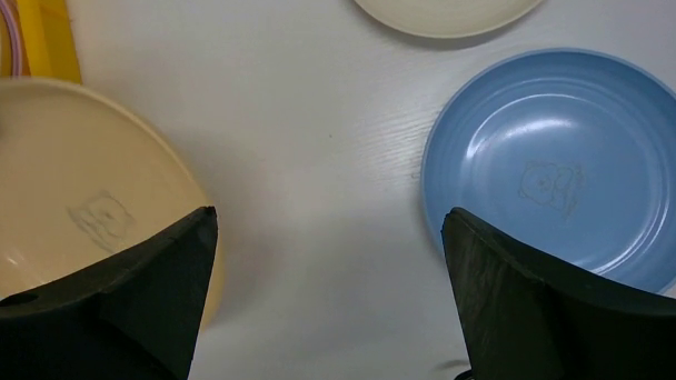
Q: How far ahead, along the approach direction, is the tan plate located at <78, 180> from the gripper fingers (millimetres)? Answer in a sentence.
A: For the fingertips to be even with the tan plate located at <78, 180>, the arm must advance 92 mm.
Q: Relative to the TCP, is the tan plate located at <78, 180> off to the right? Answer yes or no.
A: No.
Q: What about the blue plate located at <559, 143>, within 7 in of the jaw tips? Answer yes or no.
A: No.
